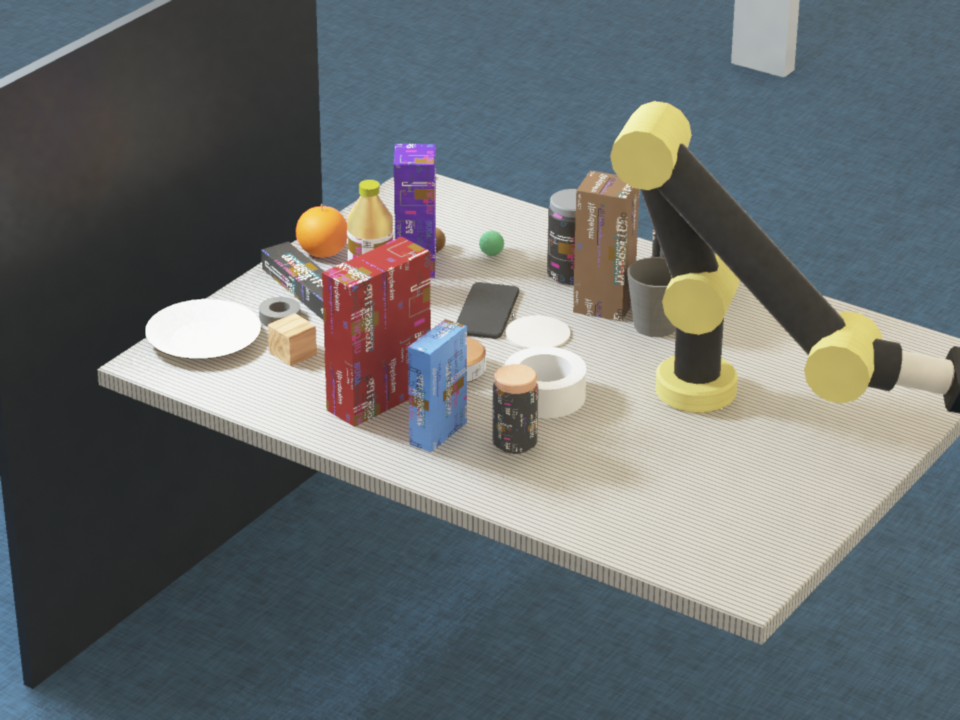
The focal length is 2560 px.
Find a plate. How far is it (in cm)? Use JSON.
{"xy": [203, 328], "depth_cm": 380.9}
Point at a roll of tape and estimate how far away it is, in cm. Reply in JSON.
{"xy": [277, 309], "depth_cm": 385.5}
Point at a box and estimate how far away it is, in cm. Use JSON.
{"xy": [416, 196], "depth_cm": 387.4}
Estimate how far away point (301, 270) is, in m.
3.896
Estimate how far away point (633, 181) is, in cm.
347.4
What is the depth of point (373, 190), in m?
3.807
